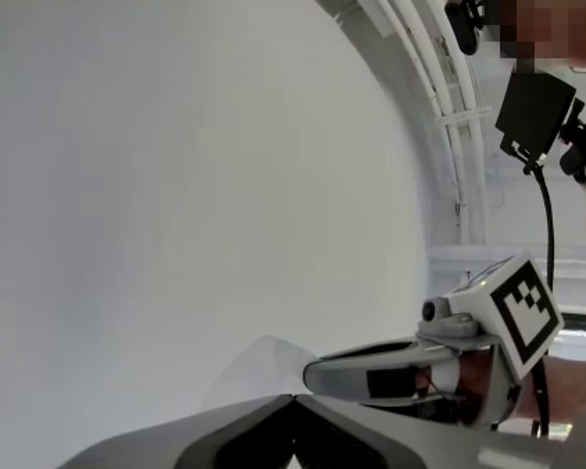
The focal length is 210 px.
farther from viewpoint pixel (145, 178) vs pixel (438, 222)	pixel (438, 222)
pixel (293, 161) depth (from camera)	21.4 inches
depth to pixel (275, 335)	17.3 inches
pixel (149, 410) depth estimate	8.9 inches
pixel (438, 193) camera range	79.1 inches
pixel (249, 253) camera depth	16.5 inches
